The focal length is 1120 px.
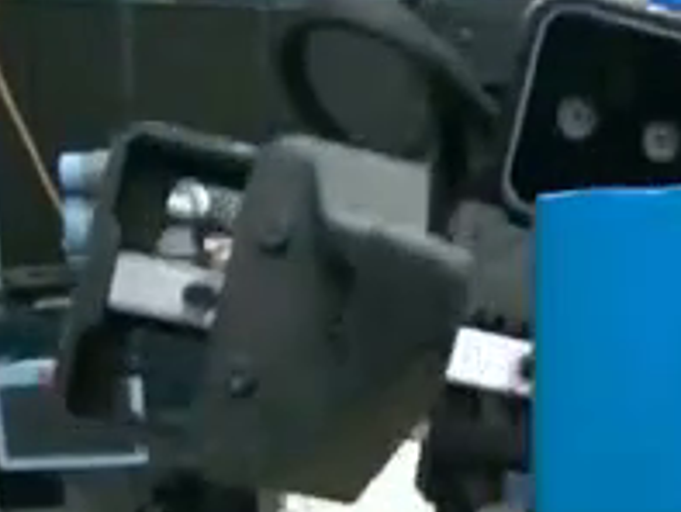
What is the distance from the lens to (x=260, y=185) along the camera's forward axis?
19.6 centimetres

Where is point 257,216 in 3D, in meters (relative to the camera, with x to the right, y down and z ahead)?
(-0.013, -0.006, 0.194)

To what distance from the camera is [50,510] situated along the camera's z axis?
2.74 metres

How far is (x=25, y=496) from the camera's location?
2748mm

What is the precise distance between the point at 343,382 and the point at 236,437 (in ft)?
0.08

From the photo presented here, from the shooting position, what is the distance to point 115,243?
0.21 m

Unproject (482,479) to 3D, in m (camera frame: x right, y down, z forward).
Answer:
(0.028, 0.043, 0.216)

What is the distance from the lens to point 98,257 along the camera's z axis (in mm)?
210

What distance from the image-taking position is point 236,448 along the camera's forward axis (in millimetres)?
186

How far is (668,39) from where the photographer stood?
9.02 inches

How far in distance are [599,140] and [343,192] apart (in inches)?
2.82

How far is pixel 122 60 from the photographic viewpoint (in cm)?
486.5

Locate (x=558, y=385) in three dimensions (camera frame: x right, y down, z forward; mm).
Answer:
(20, 12, 100)

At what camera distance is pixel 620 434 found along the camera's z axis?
97 millimetres
